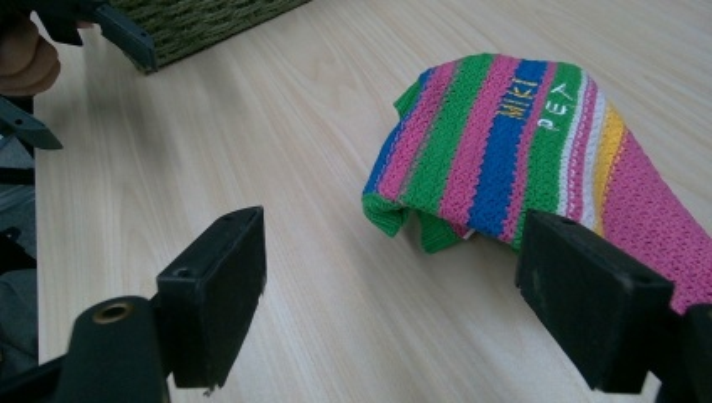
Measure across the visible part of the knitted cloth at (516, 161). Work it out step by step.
Actual size ≈ 14.2 cm
Edge pixels: (391, 131), (677, 200)
Size in pixels = √((677 − 391)² + (200 − 131)²) = 294 px
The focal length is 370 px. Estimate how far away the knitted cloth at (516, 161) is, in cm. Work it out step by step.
Depth = focal length × actual size ÷ size in pixels = 370 × 14.2 ÷ 294 = 17.9 cm
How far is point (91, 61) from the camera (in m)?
0.368
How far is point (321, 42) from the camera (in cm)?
31.8
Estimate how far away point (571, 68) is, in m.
0.201
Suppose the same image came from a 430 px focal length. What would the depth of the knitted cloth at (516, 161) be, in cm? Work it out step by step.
Depth = focal length × actual size ÷ size in pixels = 430 × 14.2 ÷ 294 = 20.8 cm
